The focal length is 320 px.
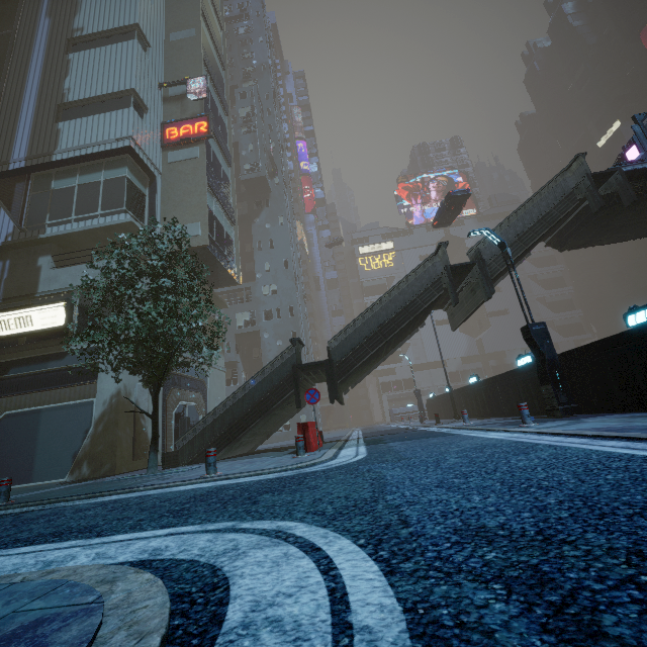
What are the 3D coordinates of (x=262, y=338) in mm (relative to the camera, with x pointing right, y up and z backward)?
(-6765, -1621, -35781)

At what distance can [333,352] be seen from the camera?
13.2m

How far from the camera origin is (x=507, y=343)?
75.8 m

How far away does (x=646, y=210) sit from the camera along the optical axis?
14.8 meters

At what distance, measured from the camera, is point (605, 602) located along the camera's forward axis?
44.4 inches

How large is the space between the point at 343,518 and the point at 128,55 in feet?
95.1

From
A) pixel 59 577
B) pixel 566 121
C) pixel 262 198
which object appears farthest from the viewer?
pixel 566 121

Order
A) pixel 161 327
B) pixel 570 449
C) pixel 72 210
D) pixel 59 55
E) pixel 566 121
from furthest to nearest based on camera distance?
1. pixel 566 121
2. pixel 59 55
3. pixel 72 210
4. pixel 161 327
5. pixel 570 449

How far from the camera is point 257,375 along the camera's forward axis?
1315 cm

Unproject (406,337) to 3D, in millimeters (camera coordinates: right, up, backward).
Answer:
(4443, -727, -17234)

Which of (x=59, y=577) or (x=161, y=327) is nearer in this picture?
(x=59, y=577)

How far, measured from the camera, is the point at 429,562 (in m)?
1.61

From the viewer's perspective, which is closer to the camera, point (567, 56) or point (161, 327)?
point (161, 327)

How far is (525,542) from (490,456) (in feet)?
10.7

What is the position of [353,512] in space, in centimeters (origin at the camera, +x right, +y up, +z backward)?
(25, -159, -273)

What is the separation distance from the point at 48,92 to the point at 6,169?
594cm

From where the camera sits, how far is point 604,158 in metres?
66.8

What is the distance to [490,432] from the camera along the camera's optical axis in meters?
8.85

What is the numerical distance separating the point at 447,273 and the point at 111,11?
2913 cm

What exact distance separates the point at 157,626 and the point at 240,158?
45.0 m

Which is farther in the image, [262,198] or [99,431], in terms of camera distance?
[262,198]

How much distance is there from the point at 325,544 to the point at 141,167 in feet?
78.2

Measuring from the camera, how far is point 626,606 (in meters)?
1.09
